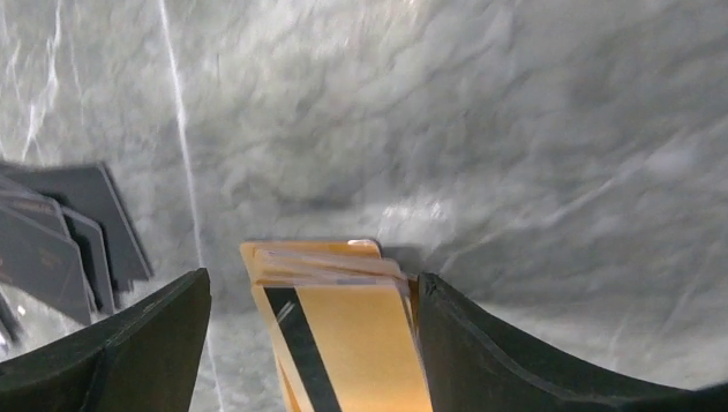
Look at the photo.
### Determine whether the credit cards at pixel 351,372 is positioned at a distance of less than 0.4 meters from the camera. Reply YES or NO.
YES

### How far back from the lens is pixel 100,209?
0.198 meters

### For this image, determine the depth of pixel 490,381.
0.081 meters

